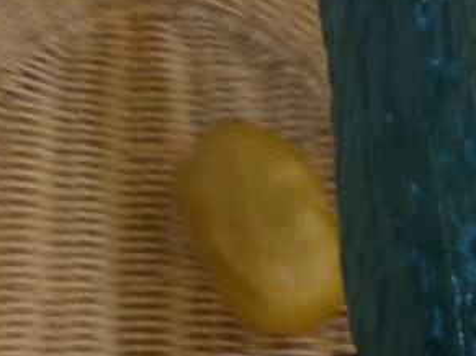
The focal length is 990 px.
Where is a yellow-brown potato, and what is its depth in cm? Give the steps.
Position in the image: (255, 203)
Opposite edges: (218, 128), (313, 327)
Span in pixels = sqrt((313 - 218)**2 + (327 - 128)**2) = 221 px
Actual span ~ 8.3 cm
Depth = focal length * actual span / span in pixels = 990 * 8.3 / 221 = 37.2 cm
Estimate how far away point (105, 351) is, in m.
0.398
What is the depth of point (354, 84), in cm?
16.2
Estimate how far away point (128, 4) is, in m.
0.445
